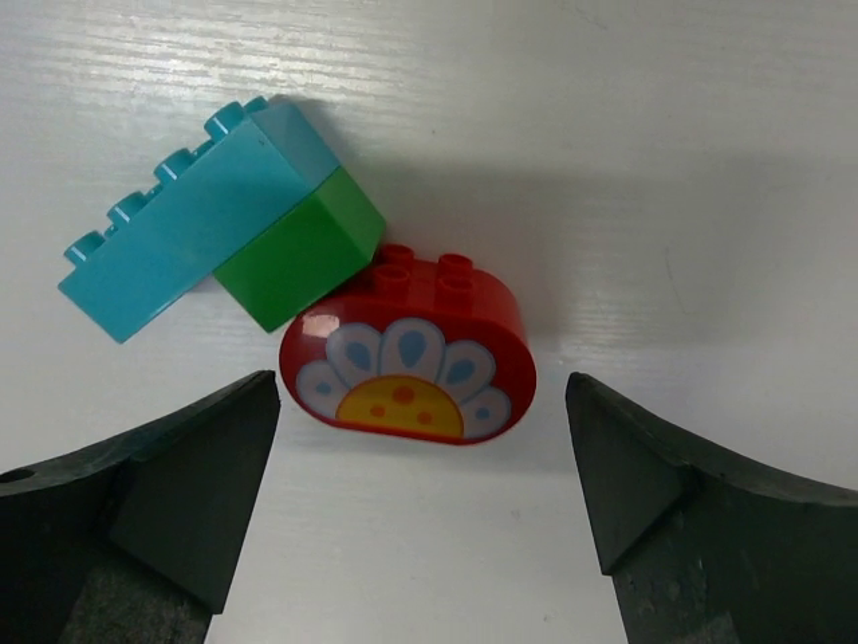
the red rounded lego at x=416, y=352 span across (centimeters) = 5.7
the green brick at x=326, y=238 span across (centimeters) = 1.9
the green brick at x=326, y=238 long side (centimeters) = 4.0
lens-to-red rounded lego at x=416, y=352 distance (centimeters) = 12.4
